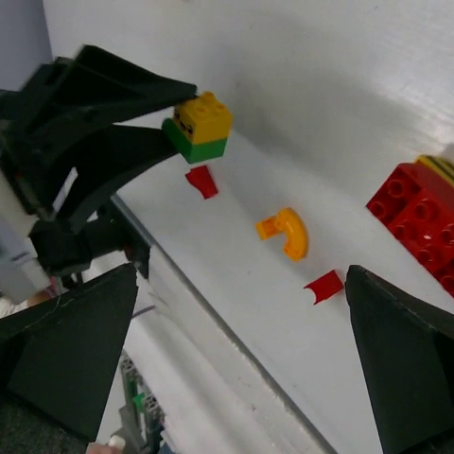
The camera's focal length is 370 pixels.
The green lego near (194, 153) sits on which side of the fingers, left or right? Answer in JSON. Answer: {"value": "left"}
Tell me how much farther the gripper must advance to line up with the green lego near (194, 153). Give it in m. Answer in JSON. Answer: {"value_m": 0.135}
